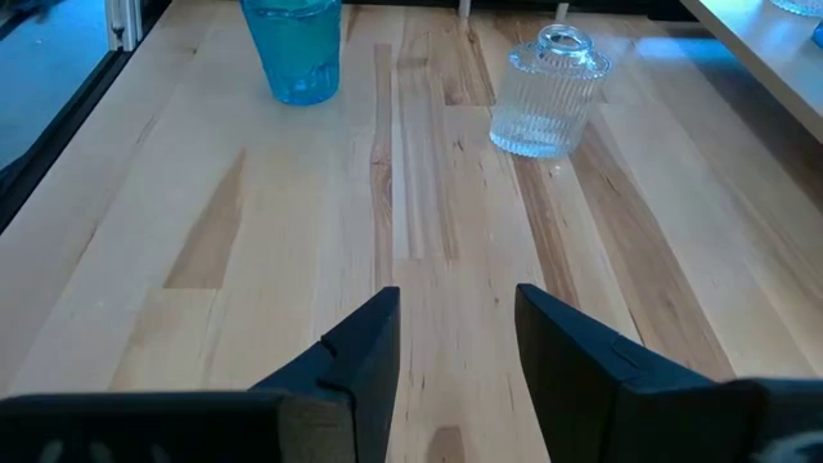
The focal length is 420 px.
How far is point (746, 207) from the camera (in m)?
0.29
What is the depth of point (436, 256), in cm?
24.9
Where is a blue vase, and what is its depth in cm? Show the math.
Location: (292, 25)
Opposite edges: (259, 52), (338, 52)
Size in the image = 338 - 259 = 79 px
Actual size ≈ 5.8 cm
Distance from the camera = focal length × actual size / size in the image = 420 × 5.8 / 79 = 30.8 cm
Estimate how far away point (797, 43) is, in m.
0.35
